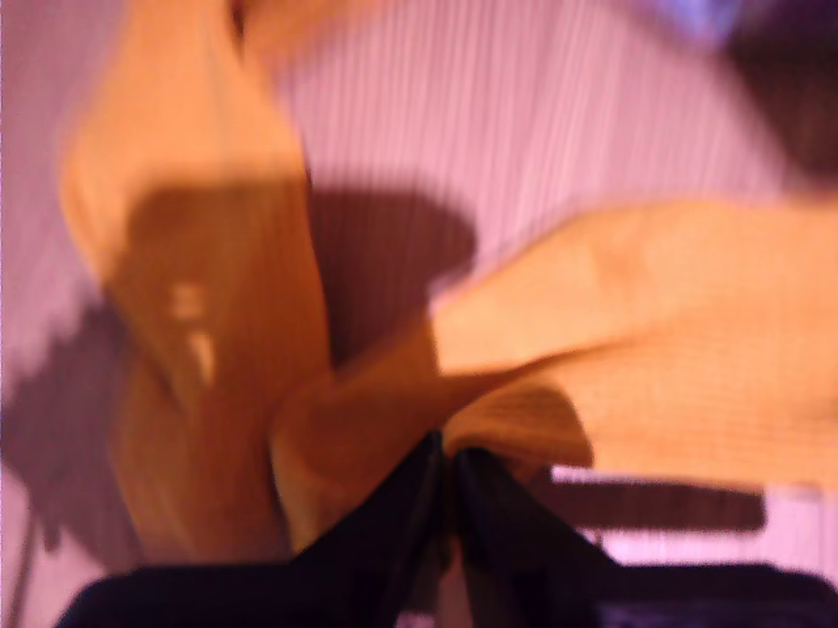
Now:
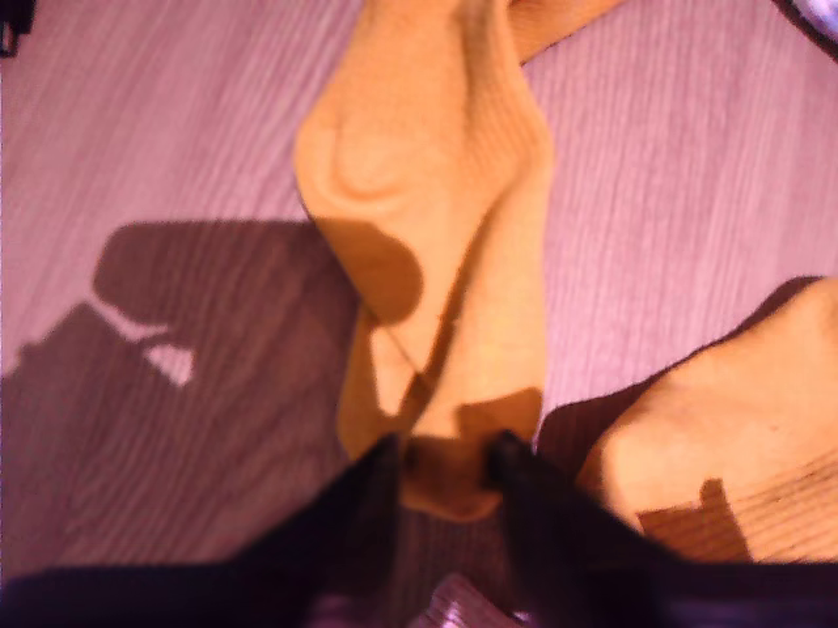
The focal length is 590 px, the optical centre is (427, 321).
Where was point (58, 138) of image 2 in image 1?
out of view
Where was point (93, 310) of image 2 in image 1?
out of view
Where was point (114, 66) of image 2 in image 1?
out of view
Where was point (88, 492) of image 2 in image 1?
out of view
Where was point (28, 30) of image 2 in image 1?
out of view
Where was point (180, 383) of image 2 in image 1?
out of view
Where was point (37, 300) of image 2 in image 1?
out of view
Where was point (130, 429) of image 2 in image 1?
out of view
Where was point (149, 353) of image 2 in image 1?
out of view
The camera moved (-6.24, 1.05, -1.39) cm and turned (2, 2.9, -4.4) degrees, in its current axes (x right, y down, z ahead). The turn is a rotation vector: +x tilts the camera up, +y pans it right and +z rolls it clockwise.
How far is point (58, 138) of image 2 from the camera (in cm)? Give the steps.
In image 1: out of view, so can't triangulate
Depth ≈ 18.9 cm
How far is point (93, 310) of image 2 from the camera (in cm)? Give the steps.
In image 1: out of view, so can't triangulate
Depth ≈ 17.9 cm
